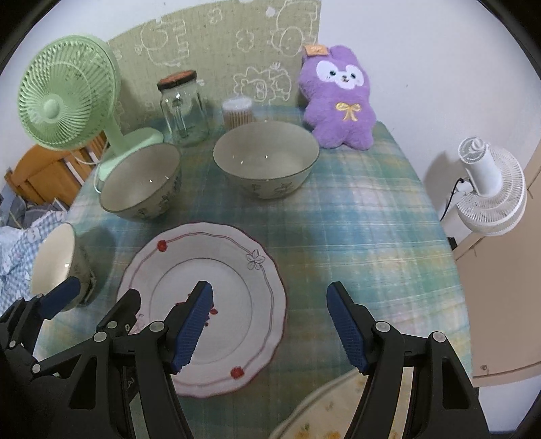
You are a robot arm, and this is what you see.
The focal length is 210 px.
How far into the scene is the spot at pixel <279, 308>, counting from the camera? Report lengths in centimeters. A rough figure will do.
Roughly 17 centimeters from the viewpoint.
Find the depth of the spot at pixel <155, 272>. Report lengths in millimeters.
Looks like 206 millimeters.
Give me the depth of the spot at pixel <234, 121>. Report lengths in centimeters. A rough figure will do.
Approximately 32 centimeters.
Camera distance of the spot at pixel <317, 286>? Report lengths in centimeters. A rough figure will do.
Close to 21 centimeters.
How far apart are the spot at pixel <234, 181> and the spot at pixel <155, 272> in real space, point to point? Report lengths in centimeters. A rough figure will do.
The distance is about 14 centimeters.
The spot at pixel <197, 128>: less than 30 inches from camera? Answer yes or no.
yes
